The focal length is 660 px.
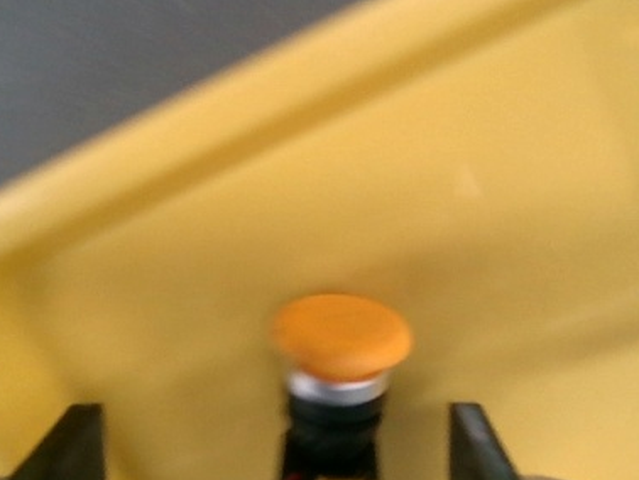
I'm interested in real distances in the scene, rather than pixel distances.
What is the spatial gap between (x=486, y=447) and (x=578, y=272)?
87 millimetres

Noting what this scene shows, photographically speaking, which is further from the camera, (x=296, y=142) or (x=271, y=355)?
(x=271, y=355)

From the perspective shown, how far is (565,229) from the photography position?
19.5 centimetres

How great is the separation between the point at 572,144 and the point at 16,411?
0.597 ft

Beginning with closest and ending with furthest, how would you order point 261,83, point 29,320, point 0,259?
1. point 261,83
2. point 0,259
3. point 29,320

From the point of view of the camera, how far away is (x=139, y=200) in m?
0.186

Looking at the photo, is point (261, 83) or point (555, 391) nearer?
point (261, 83)

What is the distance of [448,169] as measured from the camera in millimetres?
190

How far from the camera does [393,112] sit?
185 millimetres

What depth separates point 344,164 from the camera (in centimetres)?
19.0

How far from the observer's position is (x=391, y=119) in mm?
186

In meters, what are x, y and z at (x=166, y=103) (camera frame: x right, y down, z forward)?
(-0.045, -0.040, 0.189)

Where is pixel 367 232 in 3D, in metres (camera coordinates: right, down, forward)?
(0.014, -0.002, 0.196)

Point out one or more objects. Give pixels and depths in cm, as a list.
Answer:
- orange-capped push-button switch (333, 443): 17.9 cm

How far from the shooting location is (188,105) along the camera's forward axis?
16.2 centimetres

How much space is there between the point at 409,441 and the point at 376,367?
58 millimetres

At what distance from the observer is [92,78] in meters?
0.187

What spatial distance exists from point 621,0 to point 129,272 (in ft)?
0.531
